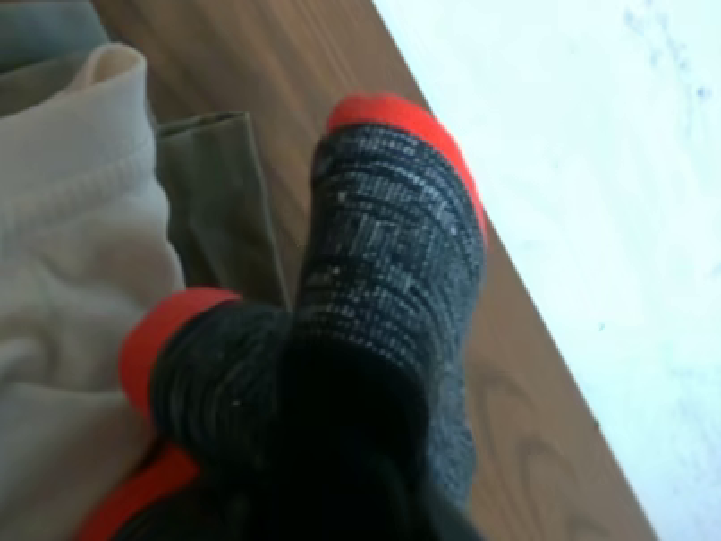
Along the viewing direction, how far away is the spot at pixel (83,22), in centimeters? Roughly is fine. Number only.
19

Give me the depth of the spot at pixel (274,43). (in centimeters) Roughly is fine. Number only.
29

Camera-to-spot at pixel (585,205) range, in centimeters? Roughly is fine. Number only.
38

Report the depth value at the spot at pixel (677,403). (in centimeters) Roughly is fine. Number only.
48

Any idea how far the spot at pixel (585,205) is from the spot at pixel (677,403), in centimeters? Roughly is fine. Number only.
21

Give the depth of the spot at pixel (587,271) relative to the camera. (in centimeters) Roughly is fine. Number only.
42

